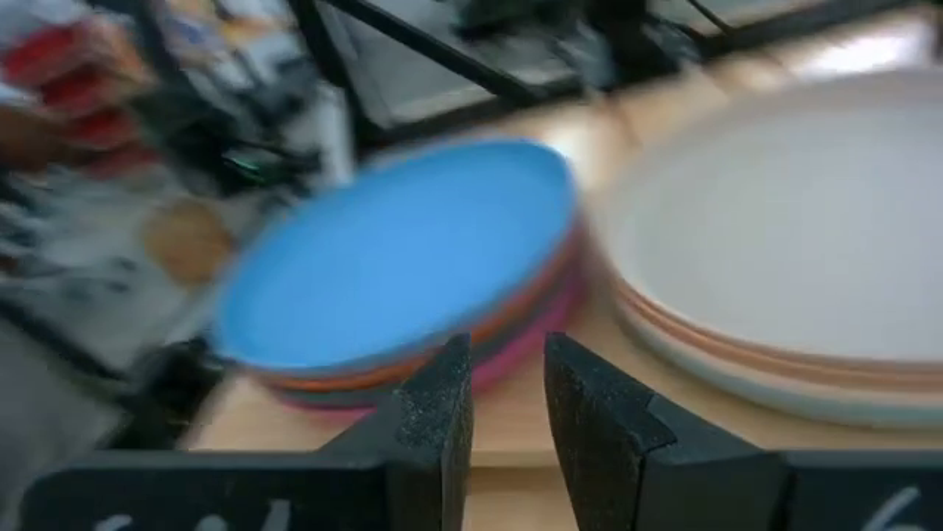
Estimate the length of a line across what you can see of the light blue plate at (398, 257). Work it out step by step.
Physical size ≈ 19.5 cm
Opposite edges: (221, 352), (568, 169)
Apparent size = √((568 - 221)² + (352 - 169)²) = 392 px
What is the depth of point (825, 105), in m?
0.240
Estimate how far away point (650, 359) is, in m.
0.199
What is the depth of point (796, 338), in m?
0.175
